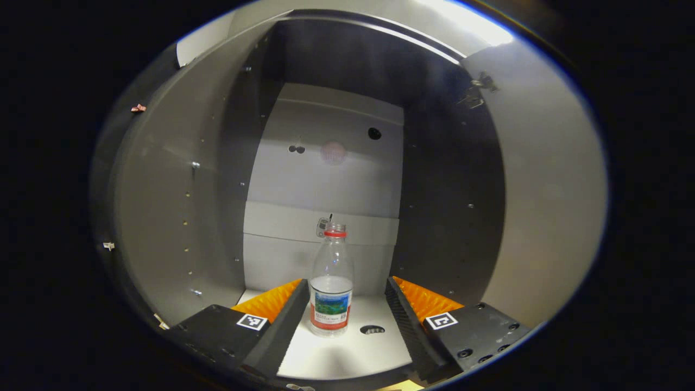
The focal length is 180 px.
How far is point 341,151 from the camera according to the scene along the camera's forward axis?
38.8 centimetres

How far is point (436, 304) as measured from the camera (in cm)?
8.4

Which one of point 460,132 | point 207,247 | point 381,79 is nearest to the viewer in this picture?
point 207,247

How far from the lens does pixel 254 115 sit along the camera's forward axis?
259mm

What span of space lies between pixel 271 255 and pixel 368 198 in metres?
0.267

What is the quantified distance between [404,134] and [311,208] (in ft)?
1.084

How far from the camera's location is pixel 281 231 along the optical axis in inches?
13.53

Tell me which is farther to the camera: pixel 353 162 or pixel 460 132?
pixel 353 162

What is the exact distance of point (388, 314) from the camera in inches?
11.77

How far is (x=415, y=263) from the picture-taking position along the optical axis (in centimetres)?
32.2

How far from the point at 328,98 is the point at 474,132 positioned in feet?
1.160

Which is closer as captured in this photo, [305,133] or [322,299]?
[322,299]

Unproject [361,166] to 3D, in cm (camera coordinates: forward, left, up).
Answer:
(39.9, -3.8, 8.5)

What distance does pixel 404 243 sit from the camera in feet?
1.233

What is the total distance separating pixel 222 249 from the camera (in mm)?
215

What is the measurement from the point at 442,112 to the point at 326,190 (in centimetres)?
31.8

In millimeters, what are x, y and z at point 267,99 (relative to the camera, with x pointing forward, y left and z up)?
(293, 168, 245)

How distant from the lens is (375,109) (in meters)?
0.415

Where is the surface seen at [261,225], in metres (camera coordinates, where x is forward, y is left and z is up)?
(0.333, 0.175, -0.064)

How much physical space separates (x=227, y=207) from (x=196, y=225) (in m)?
0.094

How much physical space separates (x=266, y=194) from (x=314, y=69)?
1.143 feet

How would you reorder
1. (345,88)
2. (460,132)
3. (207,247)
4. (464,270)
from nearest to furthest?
1. (207,247)
2. (464,270)
3. (460,132)
4. (345,88)

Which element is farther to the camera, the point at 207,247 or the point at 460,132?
the point at 460,132
